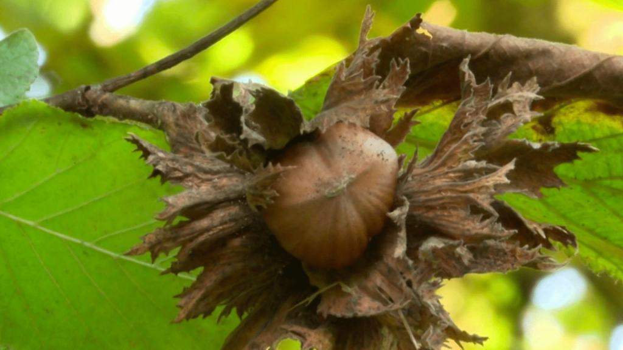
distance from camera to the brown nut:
99 millimetres
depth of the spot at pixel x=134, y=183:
127 millimetres
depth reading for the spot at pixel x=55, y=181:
126 millimetres
